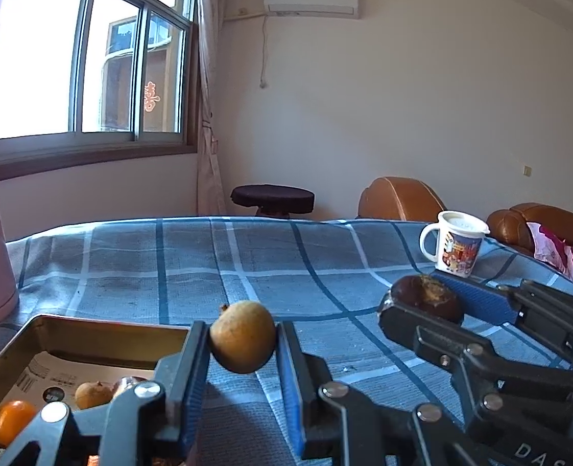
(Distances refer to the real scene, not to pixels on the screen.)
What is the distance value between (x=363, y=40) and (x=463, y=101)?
3.186ft

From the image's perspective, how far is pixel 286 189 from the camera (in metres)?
2.347

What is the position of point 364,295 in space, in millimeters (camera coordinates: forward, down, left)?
(400, 81, -105)

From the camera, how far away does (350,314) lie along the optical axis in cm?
35.3

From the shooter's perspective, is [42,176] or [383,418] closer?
[383,418]

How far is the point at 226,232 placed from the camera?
17.70 inches

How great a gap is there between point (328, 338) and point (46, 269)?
0.363 meters

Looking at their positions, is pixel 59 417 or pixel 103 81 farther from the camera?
pixel 103 81

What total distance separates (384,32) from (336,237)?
8.100 ft

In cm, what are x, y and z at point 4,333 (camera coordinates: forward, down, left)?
(20.4, 9.9, 27.9)

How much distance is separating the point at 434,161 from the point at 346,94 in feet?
2.967

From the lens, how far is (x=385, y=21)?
2.111 m

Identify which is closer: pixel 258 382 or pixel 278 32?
pixel 258 382

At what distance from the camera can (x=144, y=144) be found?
5.523ft

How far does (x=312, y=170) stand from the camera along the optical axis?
8.346 ft

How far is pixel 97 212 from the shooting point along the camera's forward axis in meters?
1.316

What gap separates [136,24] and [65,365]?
2002 millimetres

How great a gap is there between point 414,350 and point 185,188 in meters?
2.295

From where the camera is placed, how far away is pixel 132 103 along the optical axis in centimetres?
159.1

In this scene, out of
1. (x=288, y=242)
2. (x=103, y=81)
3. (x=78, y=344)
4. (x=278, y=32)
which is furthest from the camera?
(x=278, y=32)

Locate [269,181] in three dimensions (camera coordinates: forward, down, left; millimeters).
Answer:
(2612, -430, 139)

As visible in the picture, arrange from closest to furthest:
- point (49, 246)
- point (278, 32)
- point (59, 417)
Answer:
point (59, 417) < point (49, 246) < point (278, 32)

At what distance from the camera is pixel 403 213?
1.382 m
